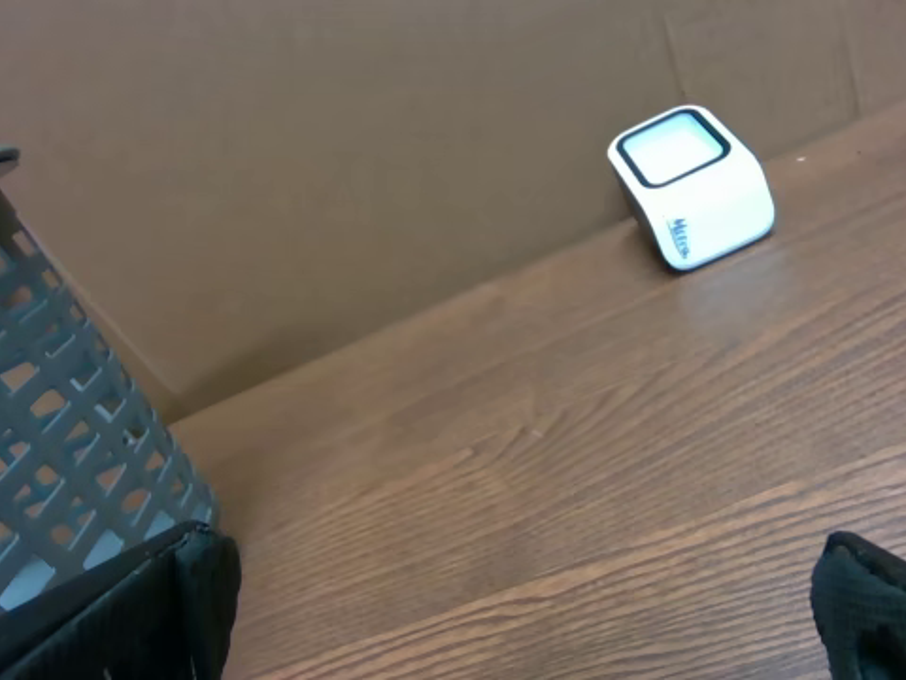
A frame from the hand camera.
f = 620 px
| the grey basket located at (53, 475) offset left or right | Left by 0.234 m |
| the grey basket located at (53, 475) camera depth | 0.306 m |
